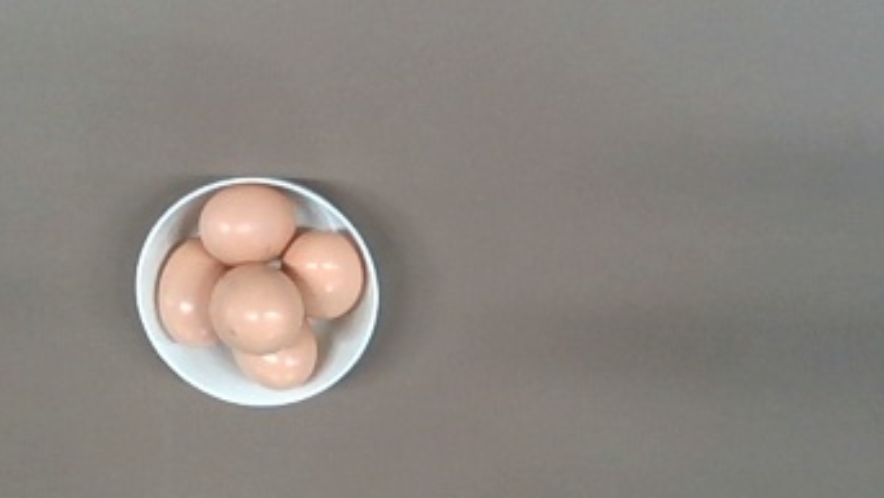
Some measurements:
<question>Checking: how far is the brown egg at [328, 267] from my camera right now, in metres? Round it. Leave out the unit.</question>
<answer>0.48</answer>
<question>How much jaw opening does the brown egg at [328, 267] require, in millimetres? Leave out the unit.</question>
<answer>35</answer>
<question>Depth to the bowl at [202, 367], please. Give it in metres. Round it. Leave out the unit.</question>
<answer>0.51</answer>
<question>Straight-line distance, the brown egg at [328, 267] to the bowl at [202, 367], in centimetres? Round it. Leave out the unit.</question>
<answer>9</answer>
